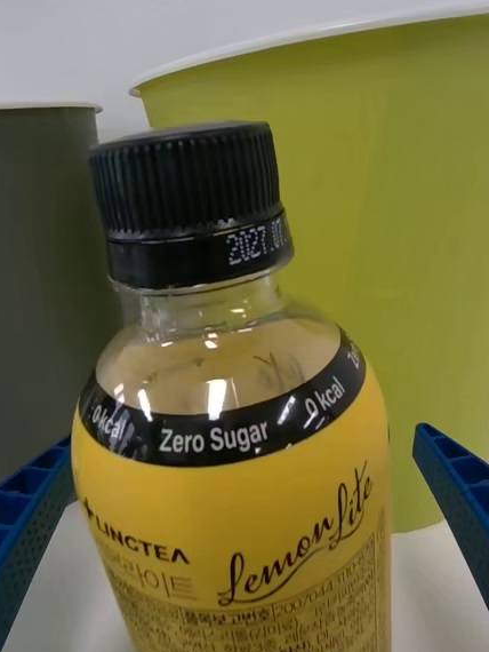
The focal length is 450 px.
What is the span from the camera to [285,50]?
0.420 feet

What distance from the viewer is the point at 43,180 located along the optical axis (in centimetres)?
21.8

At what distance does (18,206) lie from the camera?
0.691 ft

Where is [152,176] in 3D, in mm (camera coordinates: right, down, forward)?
(-17, -27, 80)

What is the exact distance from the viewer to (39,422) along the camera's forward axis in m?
0.253

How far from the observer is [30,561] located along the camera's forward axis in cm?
11.0

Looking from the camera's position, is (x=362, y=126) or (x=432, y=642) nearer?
(x=362, y=126)

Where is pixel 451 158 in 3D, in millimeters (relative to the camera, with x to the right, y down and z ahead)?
(69, -56, 146)

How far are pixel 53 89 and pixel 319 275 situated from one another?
29.5 centimetres

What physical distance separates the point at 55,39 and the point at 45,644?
37.9 centimetres

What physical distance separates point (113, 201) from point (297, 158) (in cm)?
8.1

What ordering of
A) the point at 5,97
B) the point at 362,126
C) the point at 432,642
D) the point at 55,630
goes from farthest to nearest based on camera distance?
the point at 5,97 > the point at 55,630 > the point at 432,642 > the point at 362,126

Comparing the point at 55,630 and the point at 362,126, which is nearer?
the point at 362,126

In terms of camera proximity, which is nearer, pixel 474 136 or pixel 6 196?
pixel 474 136

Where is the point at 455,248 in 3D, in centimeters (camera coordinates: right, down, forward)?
(7.9, -2.9, 16.5)

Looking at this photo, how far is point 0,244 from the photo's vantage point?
0.690 ft

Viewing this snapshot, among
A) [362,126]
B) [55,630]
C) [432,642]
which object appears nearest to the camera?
[362,126]

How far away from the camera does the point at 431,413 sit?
0.203 m

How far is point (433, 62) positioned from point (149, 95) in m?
0.107

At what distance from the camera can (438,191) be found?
15.2cm

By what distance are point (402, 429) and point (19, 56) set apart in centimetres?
37.1

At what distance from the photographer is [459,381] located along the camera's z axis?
7.82 inches

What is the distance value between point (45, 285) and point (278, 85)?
0.522 ft
